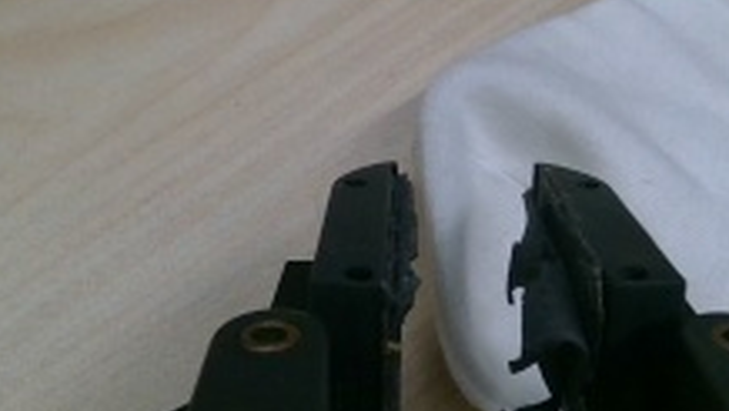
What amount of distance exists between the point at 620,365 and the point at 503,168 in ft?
0.162

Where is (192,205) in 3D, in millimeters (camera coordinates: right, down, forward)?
(-31, 0, 135)

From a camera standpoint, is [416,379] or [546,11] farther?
[546,11]

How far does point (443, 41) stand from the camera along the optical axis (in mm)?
156

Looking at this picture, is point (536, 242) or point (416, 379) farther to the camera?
point (416, 379)

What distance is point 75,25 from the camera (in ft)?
0.494

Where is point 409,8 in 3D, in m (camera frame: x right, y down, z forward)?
(0.010, -0.044, 0.160)

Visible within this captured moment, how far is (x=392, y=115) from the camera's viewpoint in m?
0.147

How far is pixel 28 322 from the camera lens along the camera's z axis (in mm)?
123

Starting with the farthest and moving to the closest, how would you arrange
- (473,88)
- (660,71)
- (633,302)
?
(660,71) → (473,88) → (633,302)

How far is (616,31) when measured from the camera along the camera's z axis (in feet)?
0.492

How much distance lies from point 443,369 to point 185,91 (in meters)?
0.074

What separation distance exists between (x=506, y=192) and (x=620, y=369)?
0.147 feet

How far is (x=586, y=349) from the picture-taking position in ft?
0.244

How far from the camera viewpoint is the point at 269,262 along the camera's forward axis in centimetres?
13.1

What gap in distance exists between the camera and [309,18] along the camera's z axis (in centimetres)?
15.6

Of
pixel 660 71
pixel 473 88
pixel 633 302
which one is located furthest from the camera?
pixel 660 71

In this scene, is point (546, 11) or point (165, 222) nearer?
point (165, 222)

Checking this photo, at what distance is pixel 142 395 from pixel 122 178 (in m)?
0.041

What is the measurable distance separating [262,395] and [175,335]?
0.219 ft

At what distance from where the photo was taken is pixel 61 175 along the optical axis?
13.5 cm

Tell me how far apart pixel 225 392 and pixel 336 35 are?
0.349 feet

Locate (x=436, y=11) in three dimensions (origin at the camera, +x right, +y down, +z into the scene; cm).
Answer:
(1.6, -4.3, 16.0)
